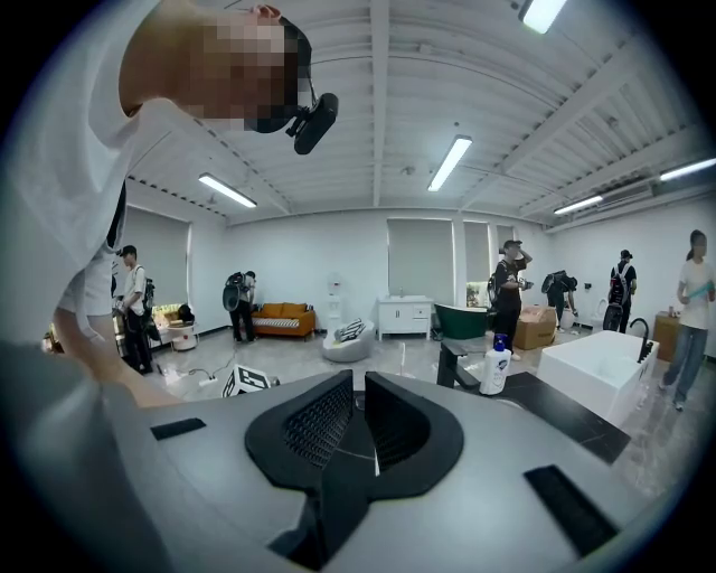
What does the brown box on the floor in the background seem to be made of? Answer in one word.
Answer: Cardboard
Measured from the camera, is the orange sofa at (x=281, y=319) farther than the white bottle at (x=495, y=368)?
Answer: yep
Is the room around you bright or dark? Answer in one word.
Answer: Bright
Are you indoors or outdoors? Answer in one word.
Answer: Indoors
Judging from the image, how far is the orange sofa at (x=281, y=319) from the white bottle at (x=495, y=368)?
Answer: roughly 3.44 m
